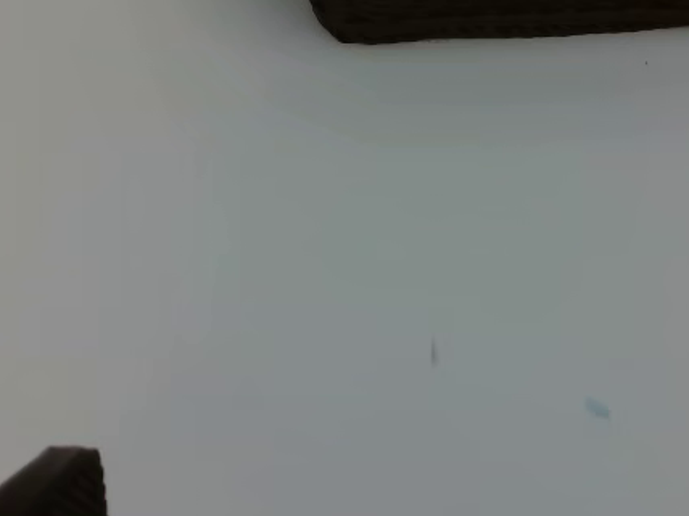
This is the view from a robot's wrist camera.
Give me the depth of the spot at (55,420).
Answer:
405 mm
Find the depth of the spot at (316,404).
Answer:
412 mm
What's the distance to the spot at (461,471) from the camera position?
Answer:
397 mm
